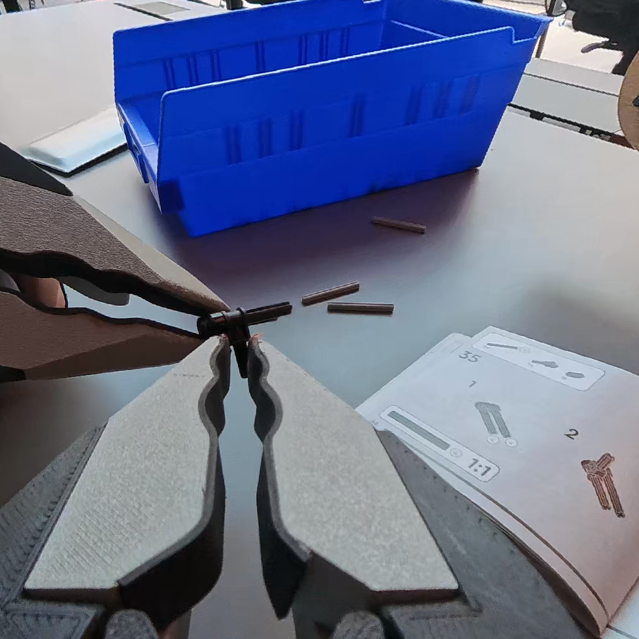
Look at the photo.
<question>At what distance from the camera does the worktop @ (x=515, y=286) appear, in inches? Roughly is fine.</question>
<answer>12 in</answer>
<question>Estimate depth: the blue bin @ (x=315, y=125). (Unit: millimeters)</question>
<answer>336 mm</answer>
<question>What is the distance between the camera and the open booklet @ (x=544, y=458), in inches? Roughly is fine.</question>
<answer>7 in</answer>
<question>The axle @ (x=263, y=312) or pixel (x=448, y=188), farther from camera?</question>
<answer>Pixel (x=448, y=188)</answer>
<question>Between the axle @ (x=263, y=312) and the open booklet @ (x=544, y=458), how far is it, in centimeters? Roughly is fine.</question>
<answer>13 cm</answer>
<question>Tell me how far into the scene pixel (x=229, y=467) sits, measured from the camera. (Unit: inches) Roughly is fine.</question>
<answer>8 in</answer>
